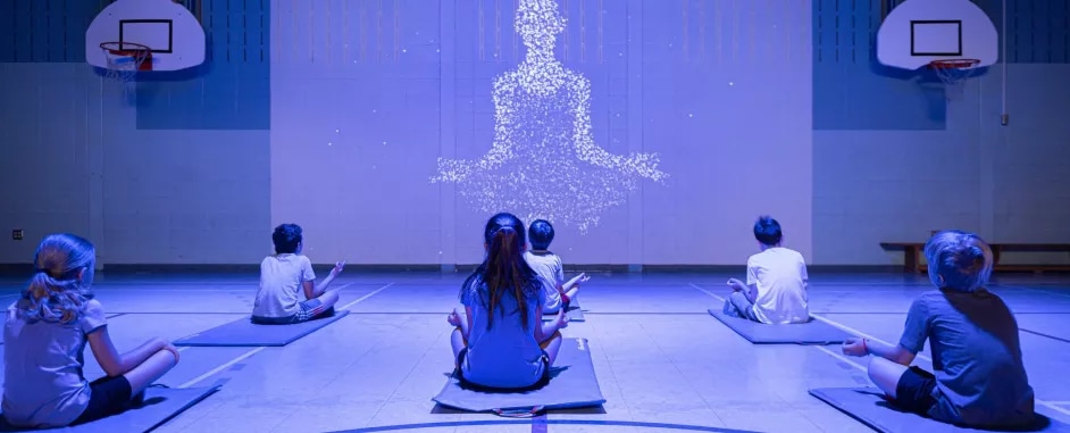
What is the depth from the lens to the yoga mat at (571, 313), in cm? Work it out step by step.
Edges: (543, 317), (584, 317)
Physical span across the view ≈ 34.8 cm
Span in the image = 584 - 543 = 41 px
Focal length ≈ 770 px
Depth = focal length * physical span / span in the image = 770 * 34.8 / 41 = 653.6 cm
